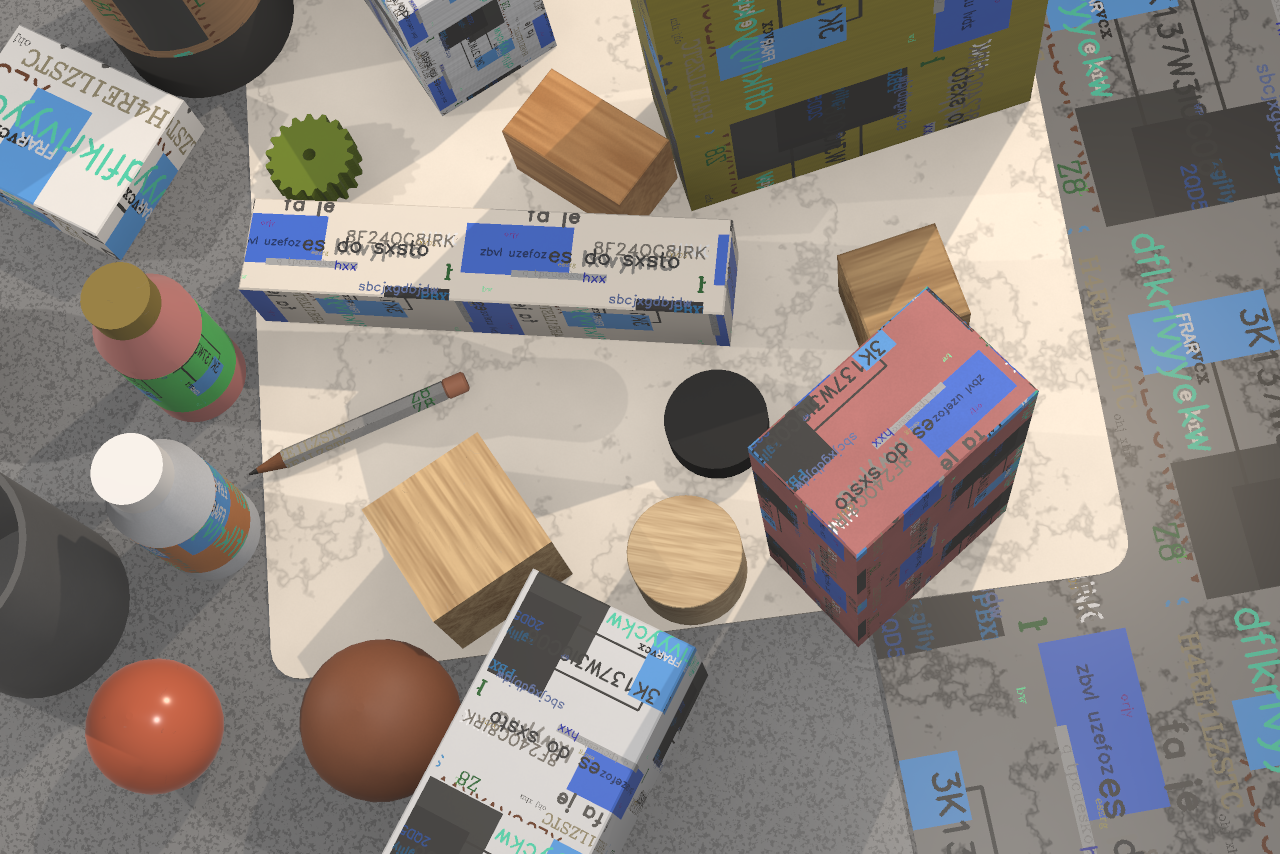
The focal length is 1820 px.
Estimate the distance from the camera to the cylinder near (687, 559). Use millimeters. 758 mm.
Depth to the block near (589, 150), please. Use millimeters. 815 mm.
The gear near (314, 160) vs the spot at pixel (830, 540): is the first one nearer the camera? No.
Range to the pencil near (366, 423)? Use millimeters. 822 mm.
How far is the block near (589, 150) to the pencil near (366, 423)? Use millimeters. 158 mm.
